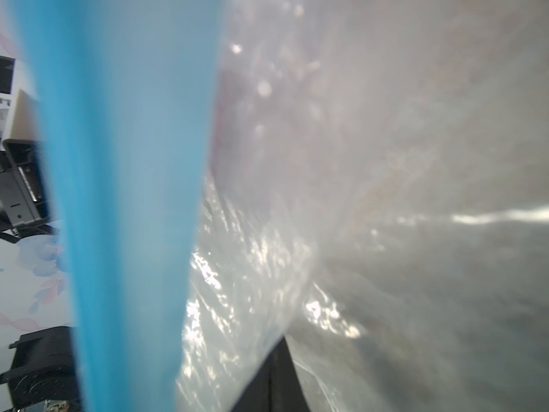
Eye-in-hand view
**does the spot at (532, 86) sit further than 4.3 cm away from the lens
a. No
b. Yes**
b

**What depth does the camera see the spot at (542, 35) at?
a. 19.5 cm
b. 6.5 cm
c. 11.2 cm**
b

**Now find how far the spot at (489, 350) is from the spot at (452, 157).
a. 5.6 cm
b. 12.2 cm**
a

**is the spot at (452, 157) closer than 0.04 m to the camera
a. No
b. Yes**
a

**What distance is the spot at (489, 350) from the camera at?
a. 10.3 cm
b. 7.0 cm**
b

